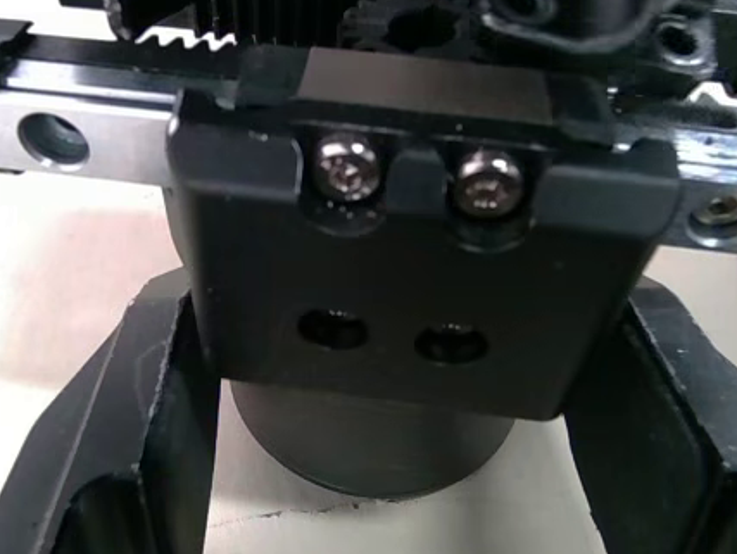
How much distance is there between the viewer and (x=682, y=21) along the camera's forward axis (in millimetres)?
63

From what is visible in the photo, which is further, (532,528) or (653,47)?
(532,528)

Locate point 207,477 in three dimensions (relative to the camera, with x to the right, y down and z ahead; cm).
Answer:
(-1.8, 2.2, 7.5)

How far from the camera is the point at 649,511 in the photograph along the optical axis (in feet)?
0.220

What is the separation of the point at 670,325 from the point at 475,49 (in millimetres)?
34

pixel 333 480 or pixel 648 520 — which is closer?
pixel 648 520

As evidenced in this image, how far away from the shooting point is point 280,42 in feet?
0.237

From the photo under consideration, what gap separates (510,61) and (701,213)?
0.022m

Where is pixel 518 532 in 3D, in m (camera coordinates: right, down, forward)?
(0.020, 0.034, 0.095)

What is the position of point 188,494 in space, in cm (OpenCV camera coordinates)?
(-1.8, 2.2, 6.8)

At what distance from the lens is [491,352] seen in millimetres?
62

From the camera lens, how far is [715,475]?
0.059 meters

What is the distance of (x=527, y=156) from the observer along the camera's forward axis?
53 millimetres

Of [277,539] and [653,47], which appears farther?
[277,539]

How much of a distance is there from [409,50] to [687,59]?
26 millimetres

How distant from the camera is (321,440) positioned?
0.275ft

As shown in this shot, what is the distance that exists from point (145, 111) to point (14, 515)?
3.5 cm

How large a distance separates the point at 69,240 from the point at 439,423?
0.076 meters

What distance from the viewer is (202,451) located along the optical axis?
0.073m

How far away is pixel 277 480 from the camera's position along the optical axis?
0.316ft
